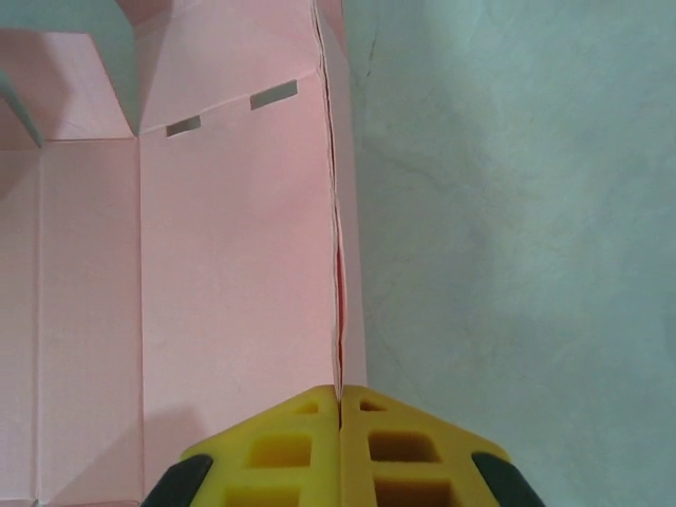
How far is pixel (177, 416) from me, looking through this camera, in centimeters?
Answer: ~16.2 cm.
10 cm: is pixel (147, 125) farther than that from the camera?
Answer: Yep.
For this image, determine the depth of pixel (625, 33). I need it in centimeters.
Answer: ~19.2 cm.
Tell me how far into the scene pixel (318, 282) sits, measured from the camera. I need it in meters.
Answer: ~0.155 m.
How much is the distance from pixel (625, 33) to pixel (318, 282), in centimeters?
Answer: ~18.5 cm.
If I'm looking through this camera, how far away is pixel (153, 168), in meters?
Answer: ~0.169 m.
